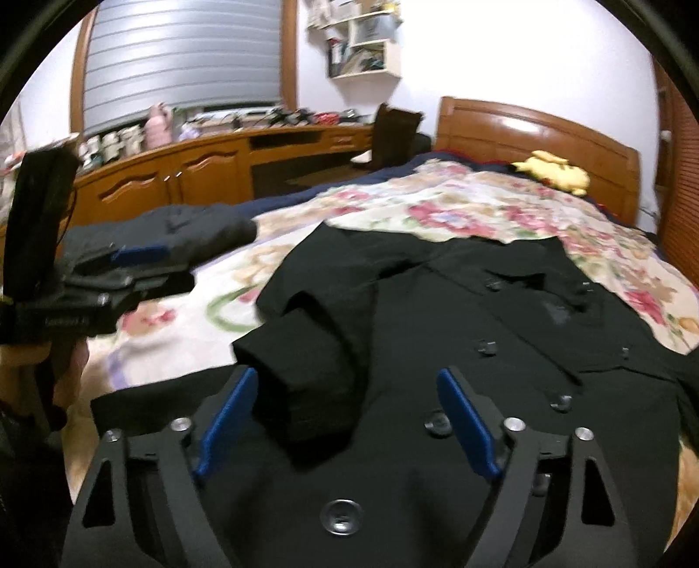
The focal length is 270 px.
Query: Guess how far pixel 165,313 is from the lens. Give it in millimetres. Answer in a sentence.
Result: In this image, the depth of pixel 165,313 is roughly 269 mm.
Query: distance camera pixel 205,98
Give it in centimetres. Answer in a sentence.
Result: Relative to the camera, pixel 205,98 sits at a depth of 109.2 cm.
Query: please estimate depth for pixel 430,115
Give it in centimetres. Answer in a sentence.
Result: The depth of pixel 430,115 is 156.2 cm.
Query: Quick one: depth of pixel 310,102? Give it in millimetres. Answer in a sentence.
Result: The distance between the lens and pixel 310,102 is 1644 mm.
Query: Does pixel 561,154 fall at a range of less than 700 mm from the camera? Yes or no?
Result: No.
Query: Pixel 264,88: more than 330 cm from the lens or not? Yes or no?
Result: No.
